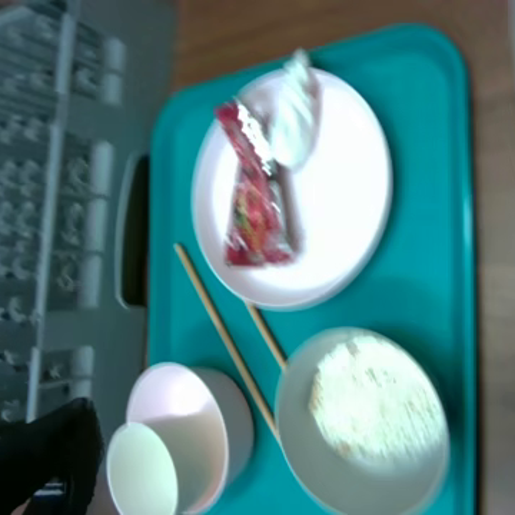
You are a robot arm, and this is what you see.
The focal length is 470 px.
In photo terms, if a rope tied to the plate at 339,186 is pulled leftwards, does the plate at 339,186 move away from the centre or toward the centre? toward the centre
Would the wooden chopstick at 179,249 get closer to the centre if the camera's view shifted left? yes
